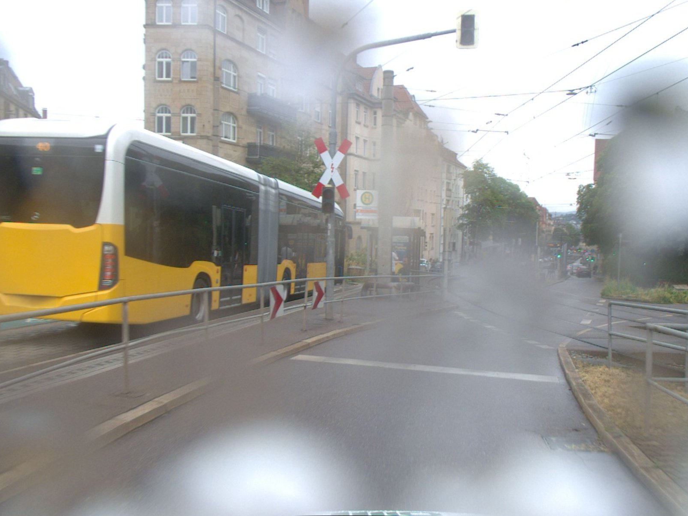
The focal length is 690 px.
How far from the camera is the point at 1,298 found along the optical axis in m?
10.4

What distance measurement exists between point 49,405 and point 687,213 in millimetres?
48044

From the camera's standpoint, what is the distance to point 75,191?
10.3 metres

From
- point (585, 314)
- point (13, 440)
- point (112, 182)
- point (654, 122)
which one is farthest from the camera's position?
point (654, 122)

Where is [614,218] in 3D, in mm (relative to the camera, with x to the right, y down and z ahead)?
(26848, -3729, 68725)

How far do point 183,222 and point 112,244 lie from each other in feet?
19.1

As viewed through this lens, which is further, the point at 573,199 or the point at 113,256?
the point at 573,199

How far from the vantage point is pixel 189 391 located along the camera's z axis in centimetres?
723

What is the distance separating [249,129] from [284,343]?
40268mm

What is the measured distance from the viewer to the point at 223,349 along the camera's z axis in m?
10.4

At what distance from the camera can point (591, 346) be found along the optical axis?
13883 mm

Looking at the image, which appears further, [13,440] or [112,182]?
[112,182]

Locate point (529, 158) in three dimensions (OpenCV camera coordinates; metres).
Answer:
(9.59, -4.95, 35.90)

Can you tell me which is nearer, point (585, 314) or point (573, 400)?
point (573, 400)

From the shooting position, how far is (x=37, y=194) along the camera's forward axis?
10.3 meters

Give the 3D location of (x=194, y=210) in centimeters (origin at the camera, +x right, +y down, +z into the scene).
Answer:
(-339, -104, 1579)

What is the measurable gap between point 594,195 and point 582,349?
215 feet

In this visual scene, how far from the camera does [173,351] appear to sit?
31.5ft

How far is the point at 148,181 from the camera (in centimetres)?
1569

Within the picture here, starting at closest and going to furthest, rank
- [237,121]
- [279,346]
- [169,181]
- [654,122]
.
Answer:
[279,346] → [169,181] → [237,121] → [654,122]

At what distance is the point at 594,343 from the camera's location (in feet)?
47.9

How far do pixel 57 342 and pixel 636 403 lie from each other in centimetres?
868

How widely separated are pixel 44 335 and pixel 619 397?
9381 millimetres
